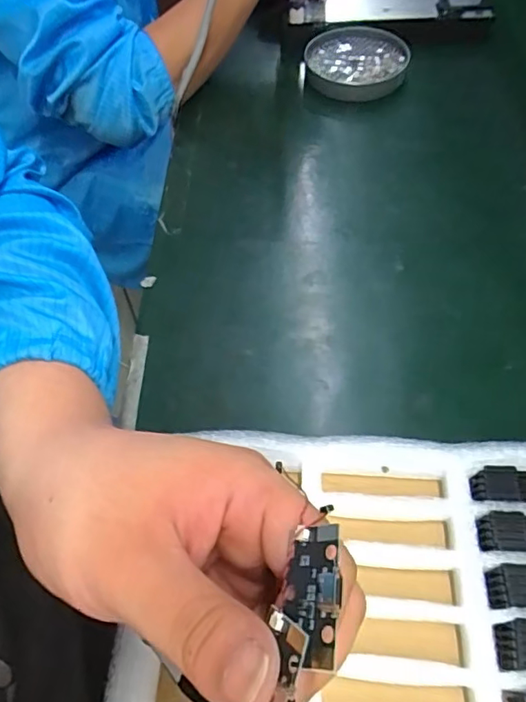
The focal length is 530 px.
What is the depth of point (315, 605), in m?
0.145
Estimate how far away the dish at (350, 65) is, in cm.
60.5
